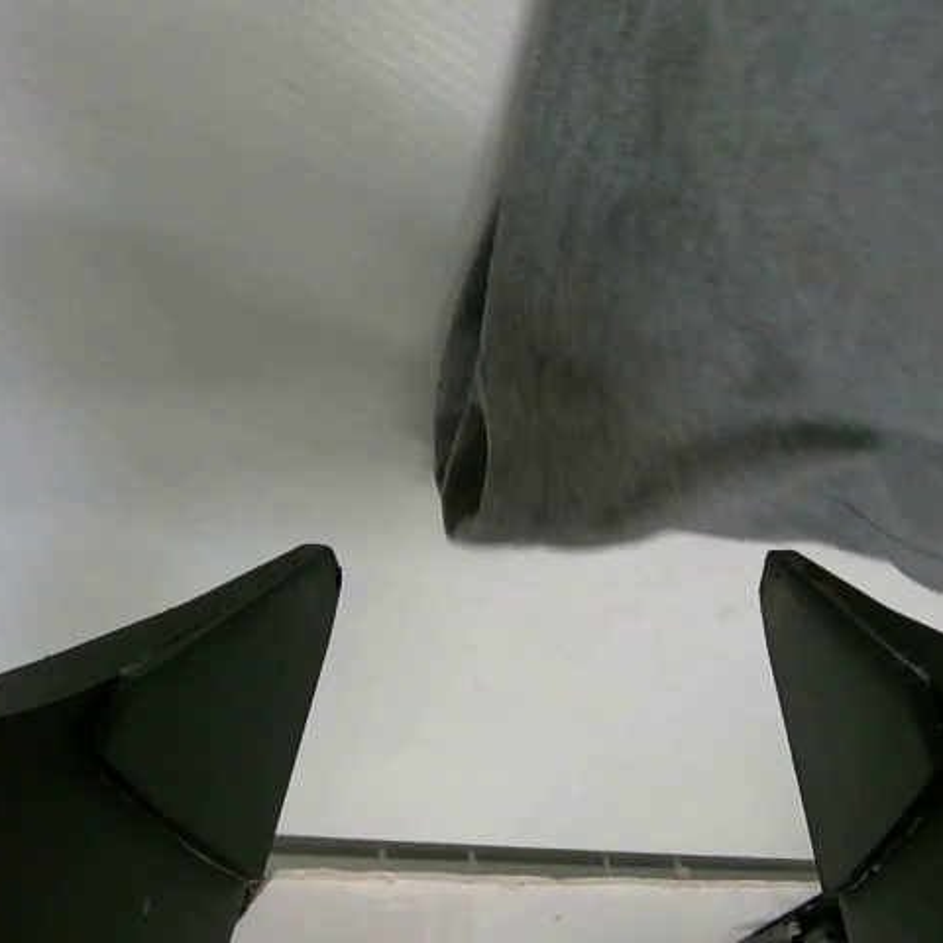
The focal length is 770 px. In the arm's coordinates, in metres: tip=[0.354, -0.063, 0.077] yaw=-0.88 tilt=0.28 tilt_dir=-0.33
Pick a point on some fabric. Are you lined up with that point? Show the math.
Fabric: at (847, 274)
Where the gripper would land: (499, 406)
Offset right in the image ≈ 0.092 m
Offset up in the image ≈ 0.020 m
Image right, in the arm's axes = (cos(yaw), sin(yaw)) = (cos(-0.88), sin(-0.88)) = (0.637, -0.771)
Image up, in the arm's axes = (-sin(yaw), cos(yaw)) = (0.771, 0.637)
Move = offset right * image right + offset up * image up = 0.092 * (0.637, -0.771) + 0.020 * (0.771, 0.637) = (0.074, -0.058) m
New position = tip + move = (0.354, -0.063) + (0.074, -0.058) = (0.428, -0.121) m
Distance to move = sqrt(0.074^2 + (-0.058)^2) = 0.094 m
Lined up (within 0.02 m)? 0.094 >= 0.02, so no
